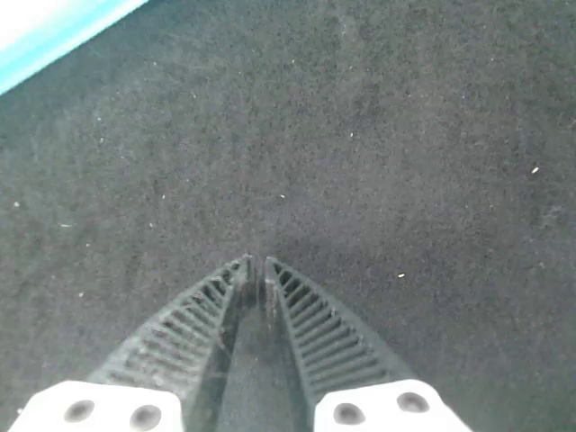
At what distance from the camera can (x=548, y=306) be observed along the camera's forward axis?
0.15 metres

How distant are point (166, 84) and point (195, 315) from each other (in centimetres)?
9.4

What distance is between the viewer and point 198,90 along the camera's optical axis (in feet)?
0.51

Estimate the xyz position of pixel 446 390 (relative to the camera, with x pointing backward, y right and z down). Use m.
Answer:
(-0.145, 0.058, 0.063)

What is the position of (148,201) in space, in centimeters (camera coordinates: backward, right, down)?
(-15.5, -5.1, -0.4)

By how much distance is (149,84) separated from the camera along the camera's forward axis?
157 millimetres

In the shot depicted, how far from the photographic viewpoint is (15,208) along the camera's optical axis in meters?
0.16

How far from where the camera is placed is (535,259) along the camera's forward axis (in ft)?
0.48

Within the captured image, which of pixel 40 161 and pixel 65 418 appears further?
pixel 40 161

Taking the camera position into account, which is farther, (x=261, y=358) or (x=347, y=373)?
(x=261, y=358)

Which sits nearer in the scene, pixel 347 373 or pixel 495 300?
pixel 347 373

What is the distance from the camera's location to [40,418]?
0.07 m

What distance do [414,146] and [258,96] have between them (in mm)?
61

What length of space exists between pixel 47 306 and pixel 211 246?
6.5 cm

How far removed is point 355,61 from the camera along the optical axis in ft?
0.51

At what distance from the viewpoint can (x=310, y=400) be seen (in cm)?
8.5

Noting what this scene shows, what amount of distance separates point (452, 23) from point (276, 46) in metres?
0.07

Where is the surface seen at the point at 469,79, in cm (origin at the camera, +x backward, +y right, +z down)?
(-15.3, 7.0, -4.9)

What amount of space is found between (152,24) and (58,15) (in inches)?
1.39

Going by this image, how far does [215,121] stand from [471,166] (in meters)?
0.10

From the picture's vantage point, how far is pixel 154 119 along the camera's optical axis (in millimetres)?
157
